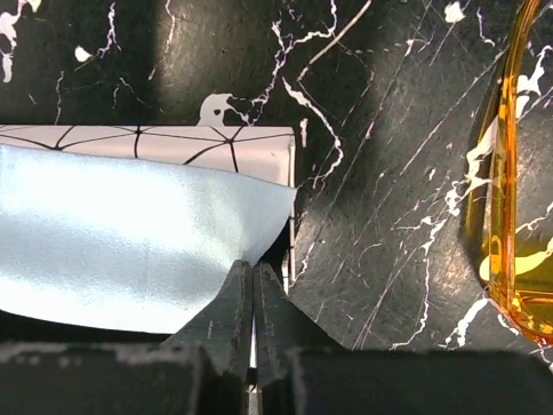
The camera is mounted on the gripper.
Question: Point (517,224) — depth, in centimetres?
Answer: 18.0 centimetres.

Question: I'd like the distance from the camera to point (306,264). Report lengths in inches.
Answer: Close to 7.6 inches.

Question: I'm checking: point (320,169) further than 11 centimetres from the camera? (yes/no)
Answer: yes

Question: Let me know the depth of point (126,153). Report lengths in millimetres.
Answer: 152 millimetres.

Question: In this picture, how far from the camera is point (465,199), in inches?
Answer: Its depth is about 7.0 inches.

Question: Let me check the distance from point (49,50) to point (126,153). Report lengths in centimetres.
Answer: The distance is about 5.9 centimetres.

